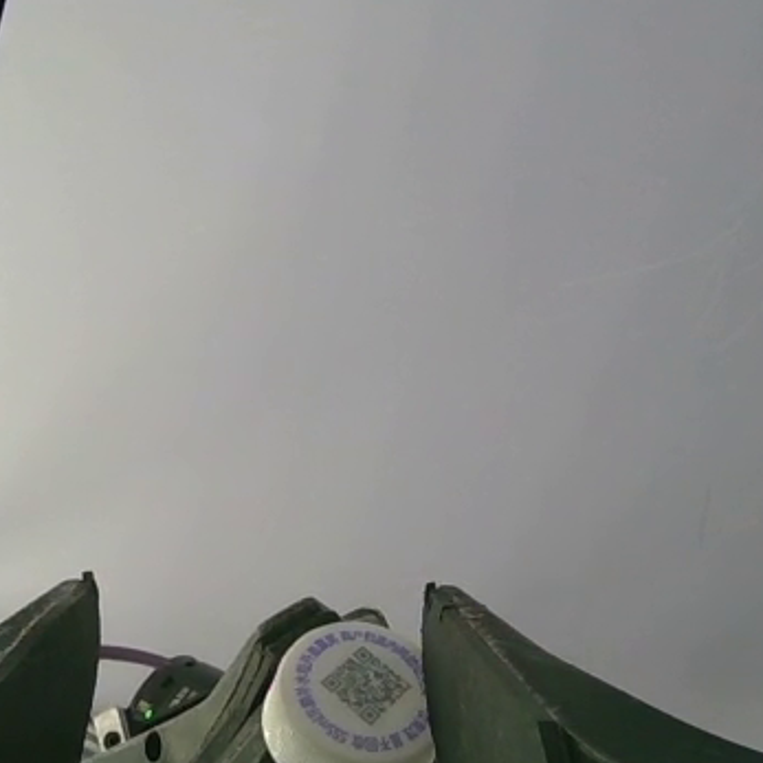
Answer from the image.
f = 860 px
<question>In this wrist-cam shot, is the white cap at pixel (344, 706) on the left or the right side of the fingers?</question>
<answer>right</answer>
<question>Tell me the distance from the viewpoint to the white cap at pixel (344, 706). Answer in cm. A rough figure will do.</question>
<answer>14 centimetres</answer>
